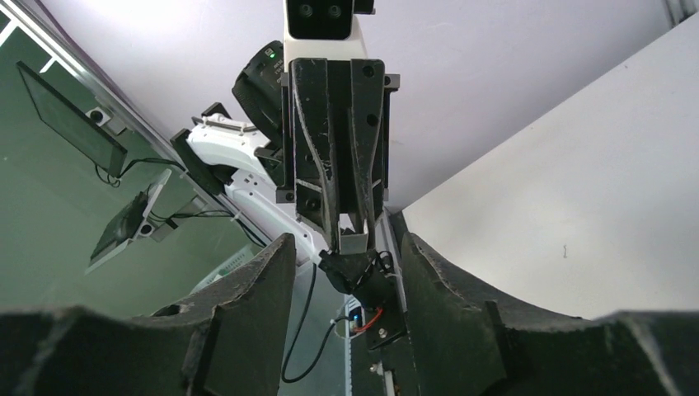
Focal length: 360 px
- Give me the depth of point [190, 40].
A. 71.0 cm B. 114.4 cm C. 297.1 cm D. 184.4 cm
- A. 71.0 cm
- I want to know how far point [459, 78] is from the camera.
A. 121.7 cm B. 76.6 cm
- B. 76.6 cm
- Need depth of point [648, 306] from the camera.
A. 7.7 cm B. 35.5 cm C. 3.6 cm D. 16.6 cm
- B. 35.5 cm
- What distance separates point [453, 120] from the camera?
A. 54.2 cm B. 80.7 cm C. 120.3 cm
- B. 80.7 cm
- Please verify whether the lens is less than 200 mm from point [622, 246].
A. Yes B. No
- B. No
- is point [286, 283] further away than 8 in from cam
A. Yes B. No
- B. No
